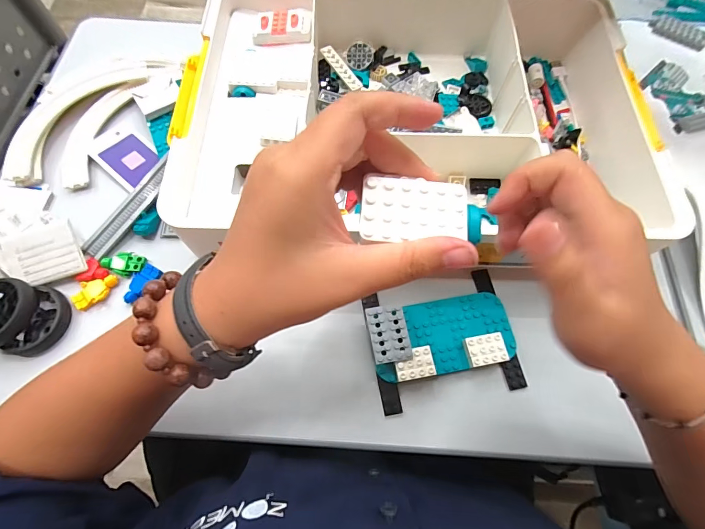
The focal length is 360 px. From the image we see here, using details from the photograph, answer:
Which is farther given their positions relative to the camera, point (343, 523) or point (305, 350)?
point (305, 350)

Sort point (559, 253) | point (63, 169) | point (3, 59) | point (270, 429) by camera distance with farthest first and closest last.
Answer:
point (3, 59)
point (63, 169)
point (270, 429)
point (559, 253)

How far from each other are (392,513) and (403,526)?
1.1 cm

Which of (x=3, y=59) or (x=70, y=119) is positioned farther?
(x=3, y=59)

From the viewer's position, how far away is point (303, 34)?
0.383m

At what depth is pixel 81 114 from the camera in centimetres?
41.2

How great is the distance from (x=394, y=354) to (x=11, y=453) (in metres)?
0.244

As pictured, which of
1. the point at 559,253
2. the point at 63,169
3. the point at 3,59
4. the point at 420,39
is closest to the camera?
the point at 559,253

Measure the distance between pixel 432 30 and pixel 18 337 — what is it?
0.539 meters

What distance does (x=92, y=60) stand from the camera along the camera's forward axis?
1.480ft

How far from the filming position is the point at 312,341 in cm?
32.8

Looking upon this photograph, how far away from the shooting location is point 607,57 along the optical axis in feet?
1.233

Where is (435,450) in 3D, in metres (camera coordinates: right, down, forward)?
(0.068, 0.151, 0.296)

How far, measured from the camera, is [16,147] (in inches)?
14.96

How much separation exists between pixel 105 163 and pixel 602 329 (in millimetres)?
461

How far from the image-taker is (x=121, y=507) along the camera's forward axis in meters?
0.226

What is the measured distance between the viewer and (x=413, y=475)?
0.290 m

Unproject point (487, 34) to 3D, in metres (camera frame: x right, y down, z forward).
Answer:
(0.162, -0.278, 0.438)

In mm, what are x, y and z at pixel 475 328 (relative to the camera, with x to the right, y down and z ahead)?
(109, 57, 324)

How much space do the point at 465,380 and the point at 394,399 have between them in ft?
0.211

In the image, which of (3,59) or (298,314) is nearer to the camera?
(298,314)

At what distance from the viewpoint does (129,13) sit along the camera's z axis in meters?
1.547

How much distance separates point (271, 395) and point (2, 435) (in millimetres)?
166
